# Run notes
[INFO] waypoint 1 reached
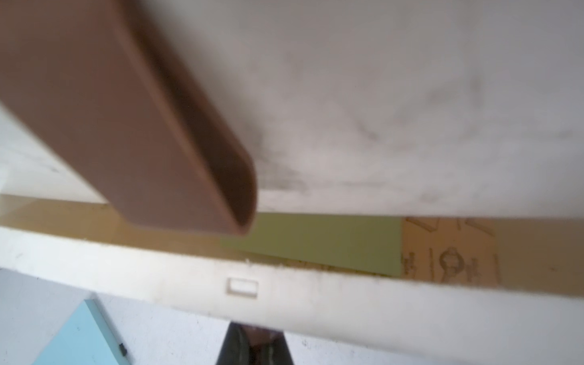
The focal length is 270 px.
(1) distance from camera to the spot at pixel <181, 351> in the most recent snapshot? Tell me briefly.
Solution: Depth: 8.3 inches.
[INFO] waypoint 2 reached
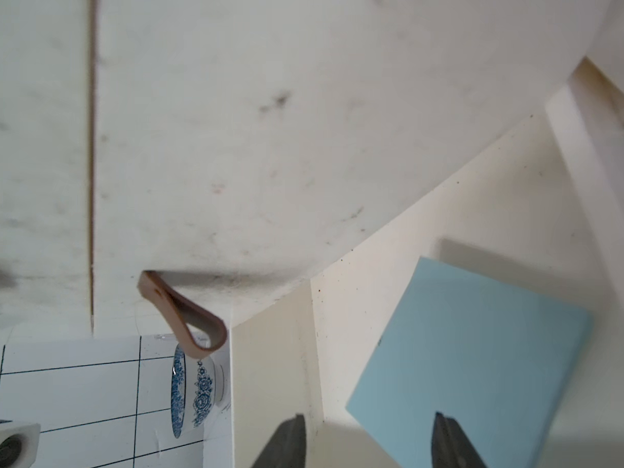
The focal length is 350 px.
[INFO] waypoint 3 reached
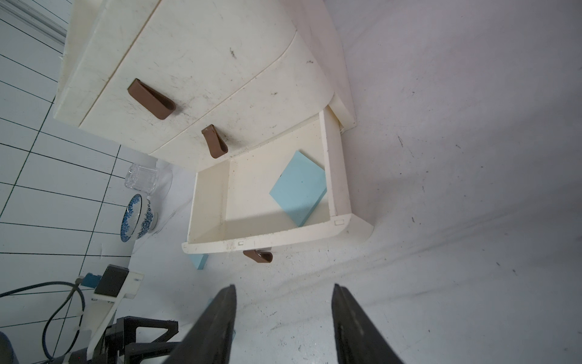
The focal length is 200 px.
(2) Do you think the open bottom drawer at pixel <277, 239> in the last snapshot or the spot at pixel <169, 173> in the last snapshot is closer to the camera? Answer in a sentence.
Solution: The open bottom drawer at pixel <277, 239> in the last snapshot is in front.
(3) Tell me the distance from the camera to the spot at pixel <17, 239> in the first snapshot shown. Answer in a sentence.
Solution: The spot at pixel <17, 239> in the first snapshot shown sits about 3.5 inches away.
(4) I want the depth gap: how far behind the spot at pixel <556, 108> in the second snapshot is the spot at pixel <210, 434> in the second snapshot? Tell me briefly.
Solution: 20.7 inches more distance.
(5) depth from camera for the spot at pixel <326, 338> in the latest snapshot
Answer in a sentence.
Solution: Its depth is about 8.9 inches.
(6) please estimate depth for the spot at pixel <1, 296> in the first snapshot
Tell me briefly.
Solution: Depth: 10.1 inches.
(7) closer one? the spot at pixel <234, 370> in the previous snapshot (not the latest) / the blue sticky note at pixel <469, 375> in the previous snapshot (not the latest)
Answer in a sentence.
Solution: The blue sticky note at pixel <469, 375> in the previous snapshot (not the latest) is closer to the camera.
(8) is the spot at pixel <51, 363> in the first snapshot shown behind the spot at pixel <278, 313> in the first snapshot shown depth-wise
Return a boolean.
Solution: True
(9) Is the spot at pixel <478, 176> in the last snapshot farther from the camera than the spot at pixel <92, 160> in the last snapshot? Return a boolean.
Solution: False
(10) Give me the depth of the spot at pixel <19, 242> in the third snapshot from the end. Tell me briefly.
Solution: 3.5 inches from the camera.
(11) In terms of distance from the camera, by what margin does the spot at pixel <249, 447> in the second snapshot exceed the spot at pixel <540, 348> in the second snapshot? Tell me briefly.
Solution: Estimated 4.6 inches.
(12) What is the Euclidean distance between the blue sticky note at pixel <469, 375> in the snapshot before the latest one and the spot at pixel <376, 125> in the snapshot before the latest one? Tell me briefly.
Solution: Looks like 4.4 inches.
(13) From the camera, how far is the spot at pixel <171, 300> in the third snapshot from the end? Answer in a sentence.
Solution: I'd say 3.1 inches.
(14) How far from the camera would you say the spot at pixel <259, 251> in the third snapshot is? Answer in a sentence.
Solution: It's about 10.2 inches away.
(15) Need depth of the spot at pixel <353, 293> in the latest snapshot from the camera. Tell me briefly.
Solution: Somewhere near 8.8 inches.
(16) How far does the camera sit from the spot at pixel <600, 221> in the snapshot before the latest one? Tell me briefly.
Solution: Close to 2.1 inches.
